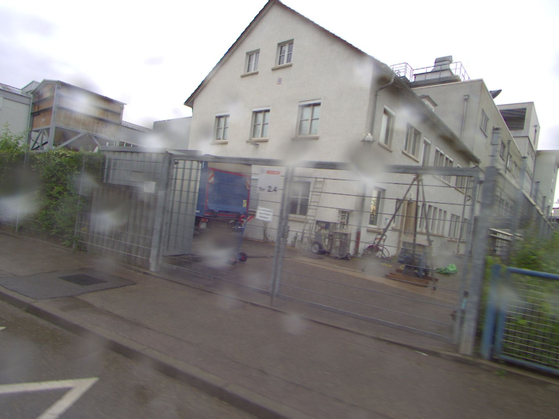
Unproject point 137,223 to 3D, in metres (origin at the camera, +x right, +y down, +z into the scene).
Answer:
(-2.85, 0.27, 6.90)

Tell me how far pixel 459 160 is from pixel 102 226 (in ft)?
73.1

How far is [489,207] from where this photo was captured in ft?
13.3

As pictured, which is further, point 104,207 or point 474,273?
point 104,207

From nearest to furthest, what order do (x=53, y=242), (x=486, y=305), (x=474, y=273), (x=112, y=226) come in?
1. (x=474, y=273)
2. (x=486, y=305)
3. (x=112, y=226)
4. (x=53, y=242)

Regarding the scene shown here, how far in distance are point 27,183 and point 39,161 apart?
0.69 metres

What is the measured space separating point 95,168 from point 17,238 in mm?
3189

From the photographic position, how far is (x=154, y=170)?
6.95 meters

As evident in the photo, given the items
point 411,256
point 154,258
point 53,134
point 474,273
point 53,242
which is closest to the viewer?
point 474,273

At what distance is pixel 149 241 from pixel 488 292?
18.6 feet

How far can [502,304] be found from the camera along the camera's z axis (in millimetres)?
4188

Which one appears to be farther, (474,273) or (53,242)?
(53,242)

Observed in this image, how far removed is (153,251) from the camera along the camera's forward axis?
6.51 metres

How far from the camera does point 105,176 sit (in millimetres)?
7791

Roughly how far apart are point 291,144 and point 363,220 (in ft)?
14.6

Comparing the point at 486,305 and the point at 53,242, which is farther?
the point at 53,242

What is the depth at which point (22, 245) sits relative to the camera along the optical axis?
7834mm

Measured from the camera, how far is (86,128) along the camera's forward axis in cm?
1283

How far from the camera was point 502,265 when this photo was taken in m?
4.95

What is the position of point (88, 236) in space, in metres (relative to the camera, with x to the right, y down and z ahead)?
(-4.26, 0.57, 7.60)

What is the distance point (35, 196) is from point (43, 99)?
679 cm

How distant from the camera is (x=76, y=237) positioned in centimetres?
764

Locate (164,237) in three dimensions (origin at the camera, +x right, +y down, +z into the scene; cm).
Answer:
(-217, 52, 646)
